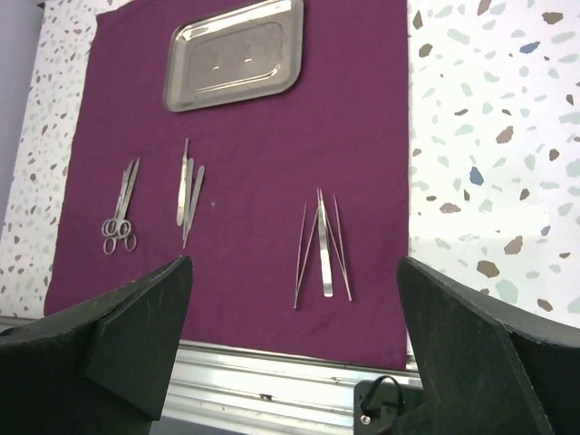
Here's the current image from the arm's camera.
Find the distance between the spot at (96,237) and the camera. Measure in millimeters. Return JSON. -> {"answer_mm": 600}
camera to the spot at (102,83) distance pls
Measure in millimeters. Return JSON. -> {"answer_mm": 675}
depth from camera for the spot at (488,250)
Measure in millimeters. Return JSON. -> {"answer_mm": 364}
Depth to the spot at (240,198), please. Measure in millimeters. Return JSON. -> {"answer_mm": 497}
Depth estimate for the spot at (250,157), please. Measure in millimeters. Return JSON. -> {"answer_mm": 503}
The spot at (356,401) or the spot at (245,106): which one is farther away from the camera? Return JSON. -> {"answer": "spot at (245,106)"}
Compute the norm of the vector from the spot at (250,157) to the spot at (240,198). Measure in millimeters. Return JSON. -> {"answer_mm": 60}
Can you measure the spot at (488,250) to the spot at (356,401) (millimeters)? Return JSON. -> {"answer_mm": 212}
